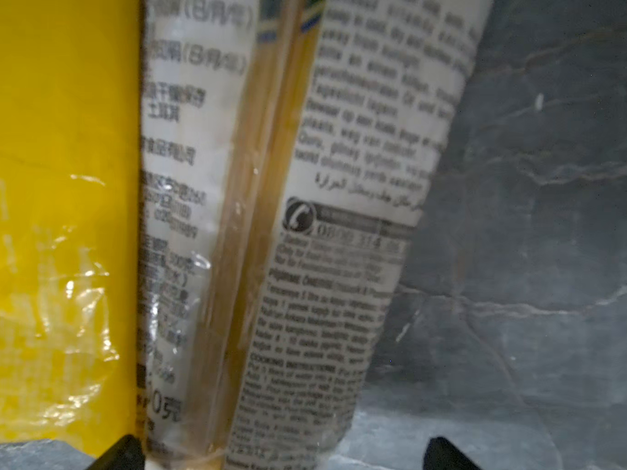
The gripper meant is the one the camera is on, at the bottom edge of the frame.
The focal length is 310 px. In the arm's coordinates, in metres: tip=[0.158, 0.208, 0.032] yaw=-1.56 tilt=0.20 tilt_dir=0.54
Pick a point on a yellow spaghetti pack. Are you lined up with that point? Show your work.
Yellow spaghetti pack: at (3, 86)
Where the gripper would land: (289, 450)
Offset right in the picture ≈ -0.064 m
Offset up in the picture ≈ 0.093 m
Picture right, in the arm's axes = (cos(yaw), sin(yaw)) = (cos(-1.56), sin(-1.56)) = (0.011, -1.000)
Picture up, in the arm's axes = (-sin(yaw), cos(yaw)) = (1.000, 0.011)
Move = offset right · picture right + offset up · picture up = -0.064 · (0.011, -1.000) + 0.093 · (1.000, 0.011) = (0.092, 0.065) m
New position = tip + move = (0.158, 0.208) + (0.092, 0.065) = (0.250, 0.273) m
Distance to move = √(0.092² + 0.065²) = 0.113 m
Lined up (within 0.02 m)? 0.113 ≥ 0.02, so no
